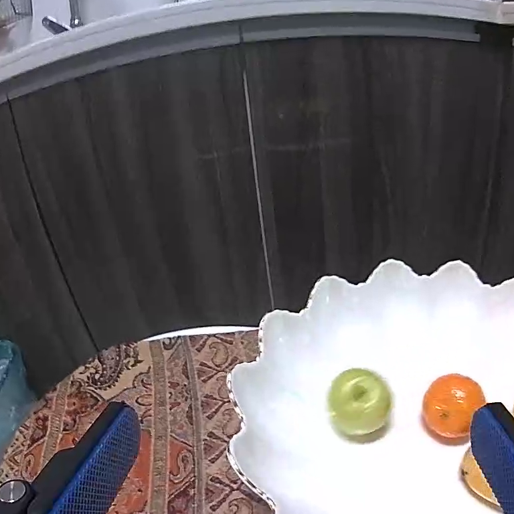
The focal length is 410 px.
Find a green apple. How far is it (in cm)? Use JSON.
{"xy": [359, 401], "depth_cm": 27.7}
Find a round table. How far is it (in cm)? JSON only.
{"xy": [190, 504], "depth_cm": 25.4}
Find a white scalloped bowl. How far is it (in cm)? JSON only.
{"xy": [417, 316], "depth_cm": 35.8}
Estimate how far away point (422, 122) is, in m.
0.641
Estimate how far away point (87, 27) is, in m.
0.449
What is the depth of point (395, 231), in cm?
75.6
